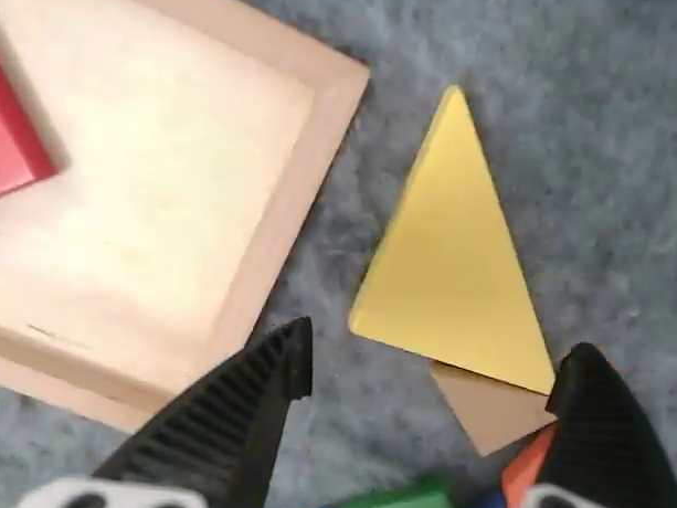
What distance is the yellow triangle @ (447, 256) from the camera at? Measured from the camera, the yellow triangle @ (447, 256) is 133 mm away.
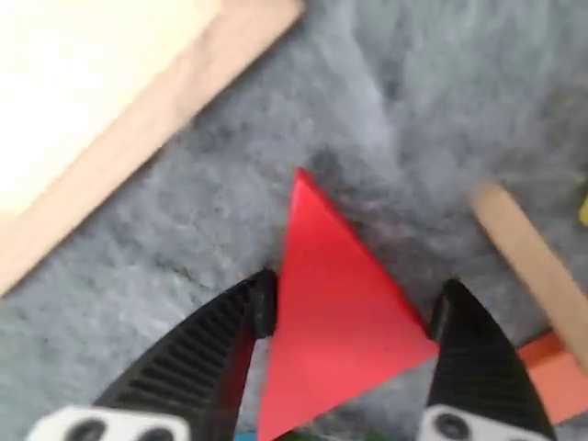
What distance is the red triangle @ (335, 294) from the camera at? Measured from the camera, the red triangle @ (335, 294) is 111 mm away.
